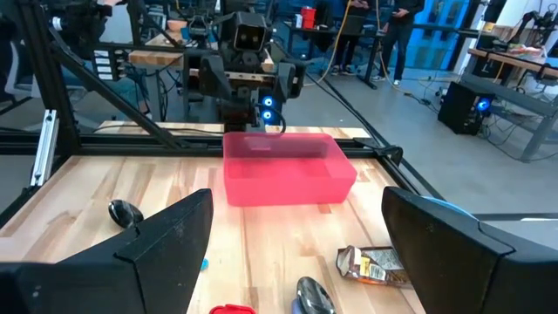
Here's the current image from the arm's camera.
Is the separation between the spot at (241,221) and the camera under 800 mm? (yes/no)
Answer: Yes.
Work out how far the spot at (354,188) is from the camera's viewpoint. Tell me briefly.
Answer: Approximately 612 mm.
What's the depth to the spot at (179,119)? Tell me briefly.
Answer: Depth: 2324 mm.
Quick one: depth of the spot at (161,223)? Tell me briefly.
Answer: The spot at (161,223) sits about 76 mm away.
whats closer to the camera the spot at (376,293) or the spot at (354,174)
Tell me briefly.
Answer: The spot at (376,293) is closer to the camera.
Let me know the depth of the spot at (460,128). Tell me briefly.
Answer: Roughly 3154 mm.
